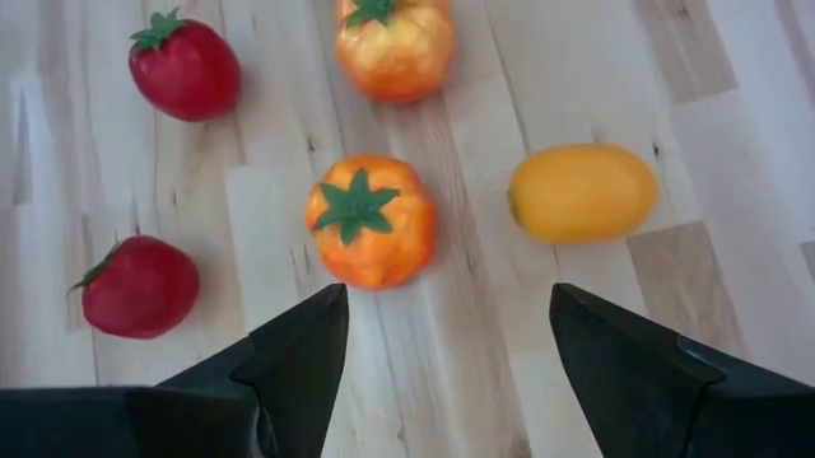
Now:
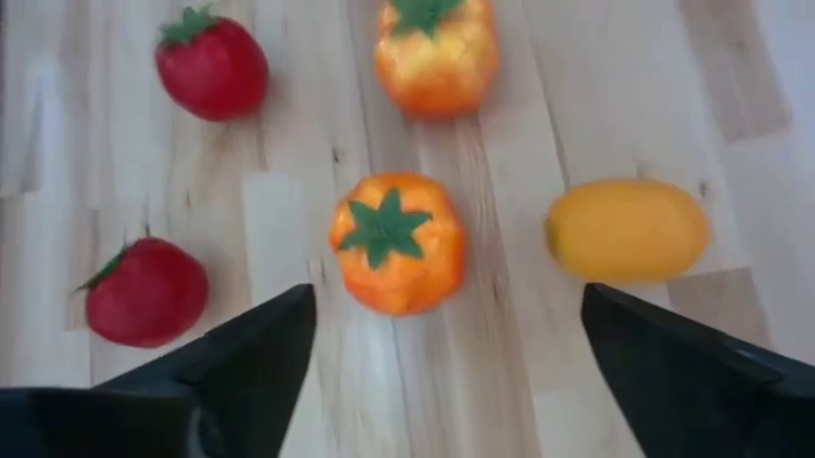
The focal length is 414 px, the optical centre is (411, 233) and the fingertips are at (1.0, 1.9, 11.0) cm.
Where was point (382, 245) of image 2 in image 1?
[354, 224]
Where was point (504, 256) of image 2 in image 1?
[475, 228]
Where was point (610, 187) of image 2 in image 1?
[563, 153]
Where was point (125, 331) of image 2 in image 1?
[122, 324]
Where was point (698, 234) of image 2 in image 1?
[648, 193]
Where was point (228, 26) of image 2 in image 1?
[195, 28]
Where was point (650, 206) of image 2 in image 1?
[599, 168]
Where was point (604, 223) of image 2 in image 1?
[558, 187]
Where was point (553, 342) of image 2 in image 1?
[525, 305]
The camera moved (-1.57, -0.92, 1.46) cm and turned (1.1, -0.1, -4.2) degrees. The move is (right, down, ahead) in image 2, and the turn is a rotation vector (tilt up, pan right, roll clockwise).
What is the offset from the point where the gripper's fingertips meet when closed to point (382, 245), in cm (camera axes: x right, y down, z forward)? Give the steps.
Match in image 1: (354, 224)
Lens distortion: small
Without the rotation = (354, 224) rotated by (-1.1, 0.1, 4.2) degrees = (355, 228)
Disparity in x = 355 - 382 = -27 px
Pixels from centre = 355 - 411 = -56 px
Depth = (focal length * move right - pixels from centre * move ahead) / disparity = (414 * (-1.57) - (-56) * 1.46) / (-27) = (-649.98 - (-81.76)) / (-27) = -568.22 / (-27) = 21.0 cm
Right of the camera = (x - centre x) * depth / focal length = (382 - 411) * 21.0 / 414 = -1.5 cm
Down from the camera = (y - centre y) * depth / focal length = (245 - 233) * 21.0 / 414 = 0.6 cm
Offset = (right, down, depth) - fingertips = (-1.5, 0.6, 21.0) - (1.0, 1.9, 11.0) = (-2.5, -1.3, 10.0) cm
Is that point where the fingertips would close? no
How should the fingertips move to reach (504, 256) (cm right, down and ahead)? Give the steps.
Match in image 1: (475, 228)
Lens distortion: small
Without the rotation = (475, 228) rotated by (-1.1, 0.1, 4.2) degrees = (476, 241)
Disparity in x = 476 - 504 = -28 px
Pixels from centre = 476 - 411 = 65 px
Depth = (focal length * move right - pixels from centre * move ahead) / disparity = (414 * (-1.57) - 65 * 1.46) / (-28) = (-649.98 - 94.9) / (-28) = -744.88 / (-28) = 26.6 cm
Right of the camera = (x - centre x) * depth / focal length = (504 - 411) * 26.6 / 414 = 6.0 cm
Down from the camera = (y - centre y) * depth / focal length = (256 - 233) * 26.6 / 414 = 1.5 cm
Offset = (right, down, depth) - fingertips = (6.0, 1.5, 26.6) - (1.0, 1.9, 11.0) = (5.0, -0.4, 15.6) cm
Is that point where the fingertips would close? no
